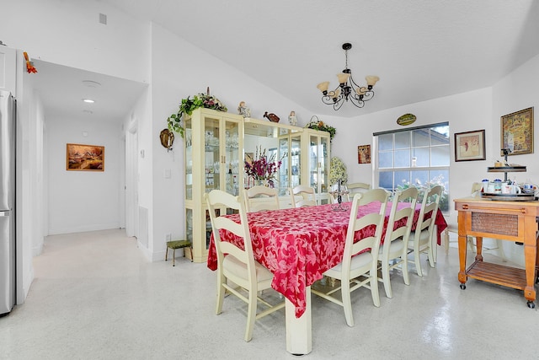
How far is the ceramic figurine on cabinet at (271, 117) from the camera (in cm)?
443.4
